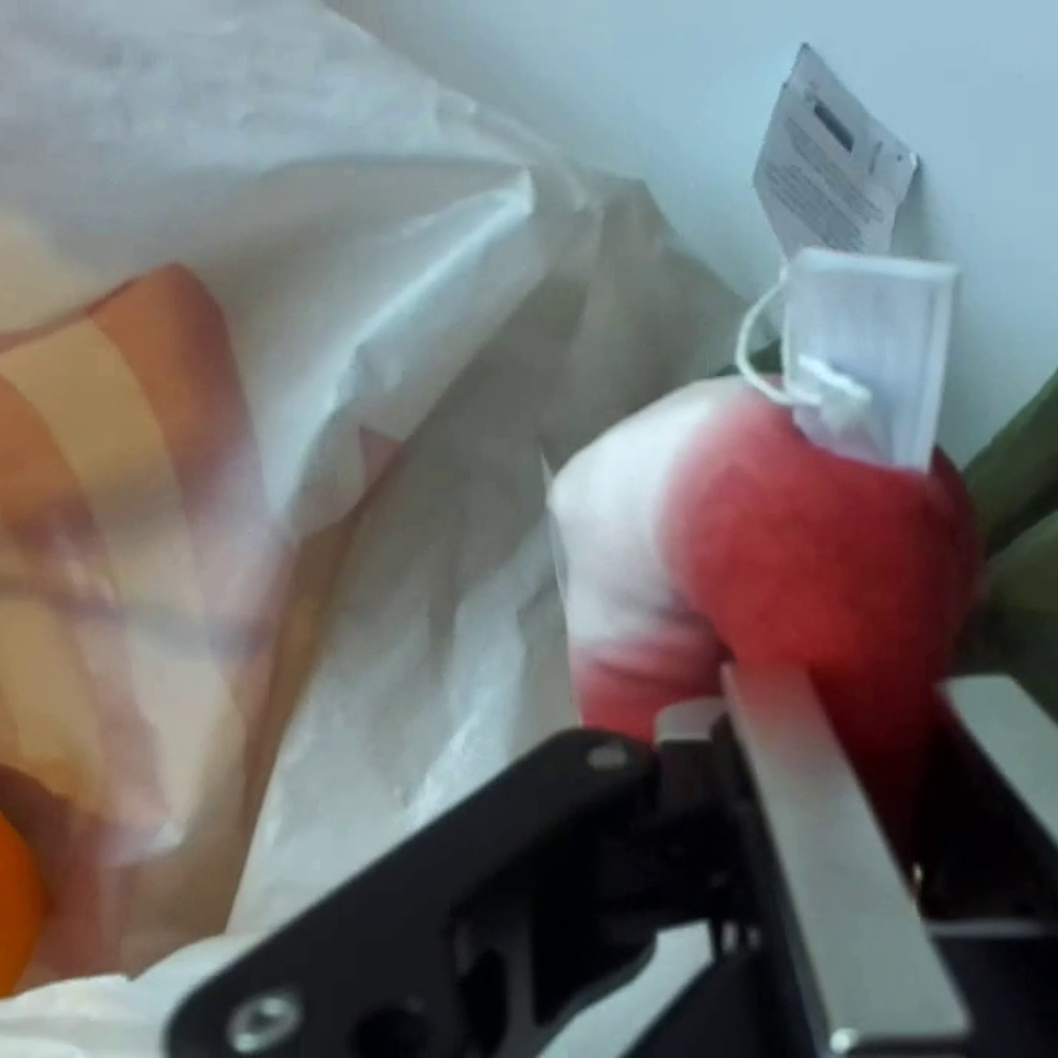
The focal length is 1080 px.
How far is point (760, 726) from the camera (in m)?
0.116
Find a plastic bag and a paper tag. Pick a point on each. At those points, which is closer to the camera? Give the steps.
Plastic bag: at (134, 276), depth ≈ 17.2 cm
Paper tag: at (839, 163), depth ≈ 20.9 cm
Comparison: 17.2 < 20.9
Closer to the camera: plastic bag
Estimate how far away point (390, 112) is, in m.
0.161
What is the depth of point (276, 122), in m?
0.157
